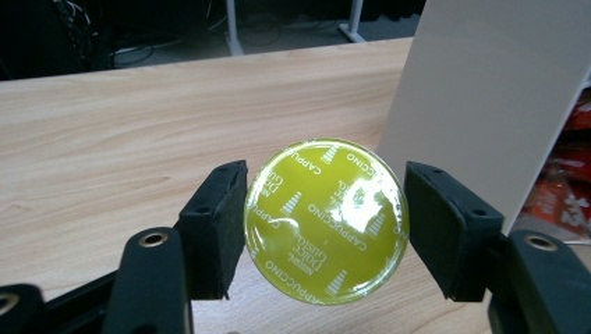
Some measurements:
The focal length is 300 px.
- Which one is closer to the lens, pixel 368,34 or pixel 68,224, in this image?
a: pixel 68,224
b: pixel 368,34
- a
- How far is the yellow-lidded coffee pod at 324,221 from me, looking through this camera?
a: 13.8 cm
b: 5.0 cm
c: 3.0 cm
d: 8.3 cm
- d
- is the camera less than 350 cm away from pixel 156,29
a: No
b: Yes
- b
- what depth is pixel 198,313 at
a: 17.2 cm
b: 33.5 cm
- a
